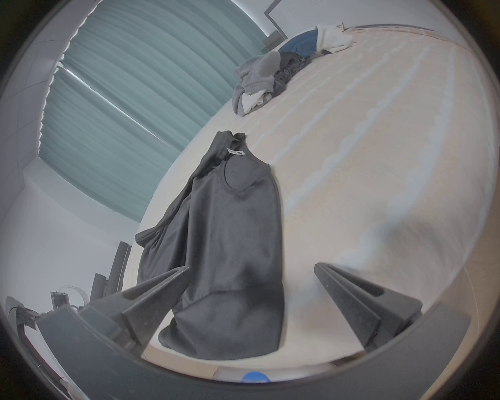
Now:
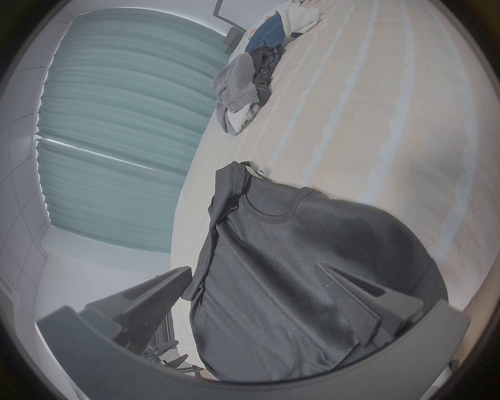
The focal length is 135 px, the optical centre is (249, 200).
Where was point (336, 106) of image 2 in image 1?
[331, 100]
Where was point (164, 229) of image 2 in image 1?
[144, 197]
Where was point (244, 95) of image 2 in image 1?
[262, 82]
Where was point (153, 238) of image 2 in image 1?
[131, 203]
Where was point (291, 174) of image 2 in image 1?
[278, 142]
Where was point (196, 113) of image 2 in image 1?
[213, 96]
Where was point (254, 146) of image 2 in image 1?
[256, 124]
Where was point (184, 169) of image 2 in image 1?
[183, 144]
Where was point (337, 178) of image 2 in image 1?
[315, 143]
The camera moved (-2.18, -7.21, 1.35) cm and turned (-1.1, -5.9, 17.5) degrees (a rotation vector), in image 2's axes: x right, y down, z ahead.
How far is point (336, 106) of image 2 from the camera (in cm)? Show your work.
In image 1: (331, 100)
Lens distortion: too large to triangulate
Depth by eye ≈ 13.3 cm
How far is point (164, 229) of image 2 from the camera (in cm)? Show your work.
In image 1: (144, 197)
Lens distortion: too large to triangulate
Depth by eye ≈ 191.5 cm
